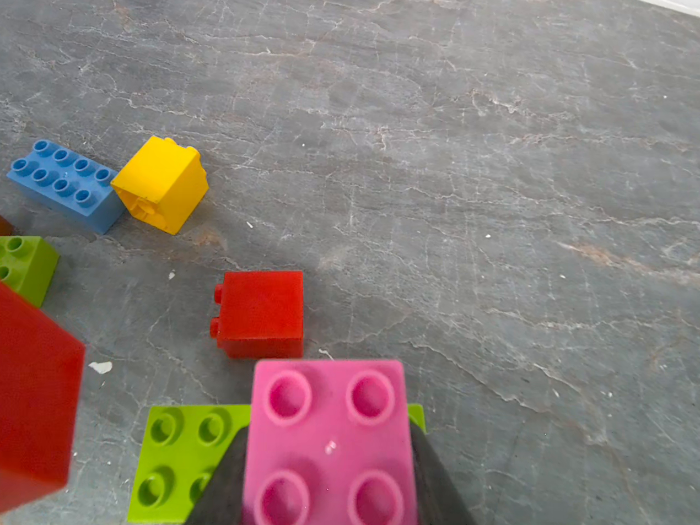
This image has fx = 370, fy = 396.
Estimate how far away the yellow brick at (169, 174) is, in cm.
21.6
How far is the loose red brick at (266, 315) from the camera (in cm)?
17.2
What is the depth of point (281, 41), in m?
0.33
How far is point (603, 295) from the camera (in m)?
0.22
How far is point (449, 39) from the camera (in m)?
0.34
